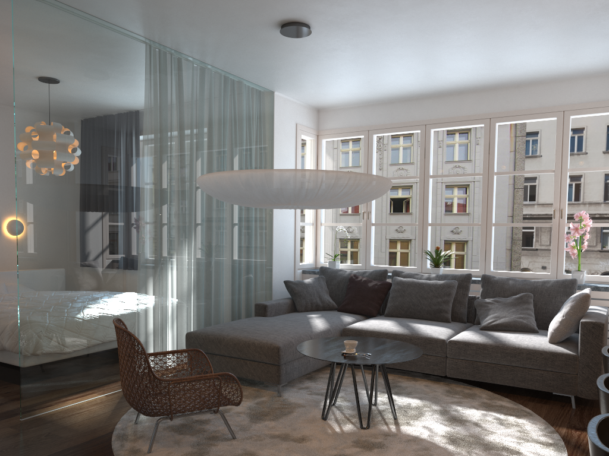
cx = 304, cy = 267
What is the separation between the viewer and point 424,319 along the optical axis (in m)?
5.03

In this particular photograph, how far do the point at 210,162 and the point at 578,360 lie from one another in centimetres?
347

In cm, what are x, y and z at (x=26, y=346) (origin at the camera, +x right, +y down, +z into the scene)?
(-182, 52, 345)

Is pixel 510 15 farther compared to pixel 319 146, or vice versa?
pixel 319 146

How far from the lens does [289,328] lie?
14.7ft

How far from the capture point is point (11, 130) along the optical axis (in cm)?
658

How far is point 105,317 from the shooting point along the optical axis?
13.0ft

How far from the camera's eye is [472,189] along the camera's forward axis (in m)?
59.1

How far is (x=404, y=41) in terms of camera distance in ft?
13.8

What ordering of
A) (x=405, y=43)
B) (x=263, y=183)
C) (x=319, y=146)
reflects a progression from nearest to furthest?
(x=263, y=183)
(x=405, y=43)
(x=319, y=146)

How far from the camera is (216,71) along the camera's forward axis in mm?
4902

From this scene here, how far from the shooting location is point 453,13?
365 cm

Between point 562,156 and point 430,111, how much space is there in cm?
145

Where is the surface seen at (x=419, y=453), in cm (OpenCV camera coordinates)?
(65, 105, 298)

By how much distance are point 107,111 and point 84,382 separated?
2.01 meters

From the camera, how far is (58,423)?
3.39 meters

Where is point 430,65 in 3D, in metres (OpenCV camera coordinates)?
(1.14, -1.83, 4.77)

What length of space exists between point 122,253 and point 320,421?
1983mm

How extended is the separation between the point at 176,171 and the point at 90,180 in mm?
875

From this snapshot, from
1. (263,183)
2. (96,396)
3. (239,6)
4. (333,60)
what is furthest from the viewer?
(333,60)

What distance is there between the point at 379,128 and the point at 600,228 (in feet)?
177

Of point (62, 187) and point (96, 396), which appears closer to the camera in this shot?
point (62, 187)

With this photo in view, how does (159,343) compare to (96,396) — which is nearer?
(96,396)
